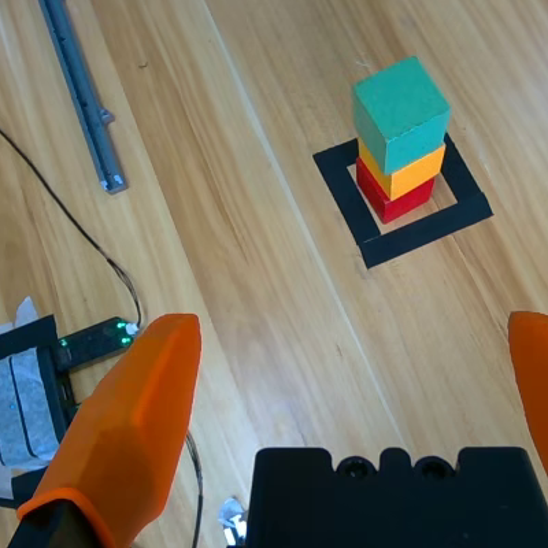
Does the green cube at <399, 106> fit in 0.02 m of space side to side? -> nope
How far does the camera sit from the green cube at <399, 106>? Tell me briefly. -> Roughly 0.291 m.
